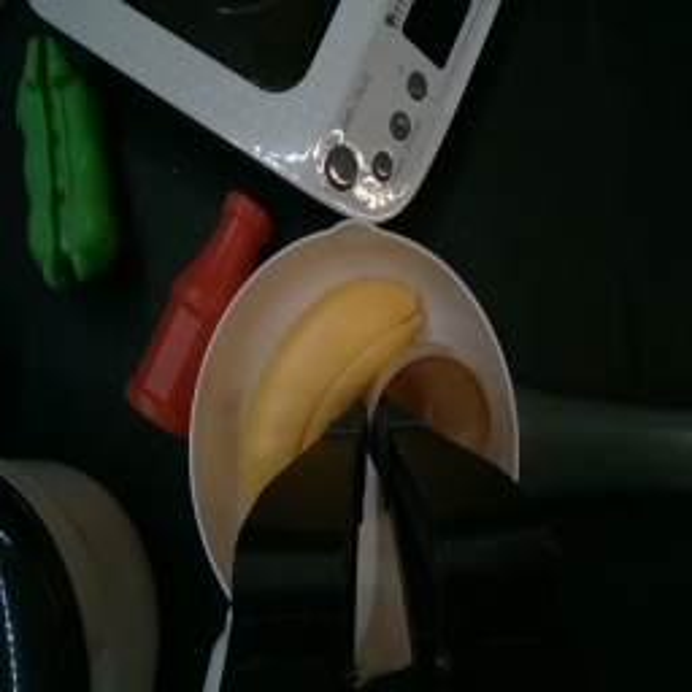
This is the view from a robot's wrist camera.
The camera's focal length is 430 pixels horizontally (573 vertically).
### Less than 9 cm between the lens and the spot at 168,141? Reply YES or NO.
NO.

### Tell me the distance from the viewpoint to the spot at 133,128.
0.162 m.

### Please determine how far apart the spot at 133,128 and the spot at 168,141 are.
0.015 m.

